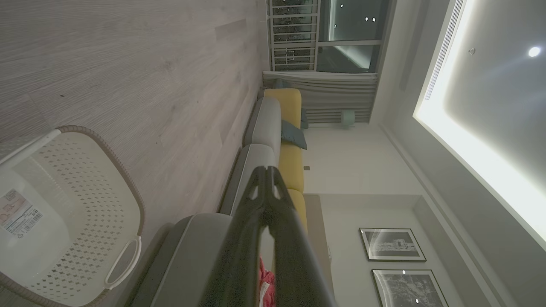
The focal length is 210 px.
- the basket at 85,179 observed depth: 44 centimeters
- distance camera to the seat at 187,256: 68 centimeters
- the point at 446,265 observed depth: 243 centimeters
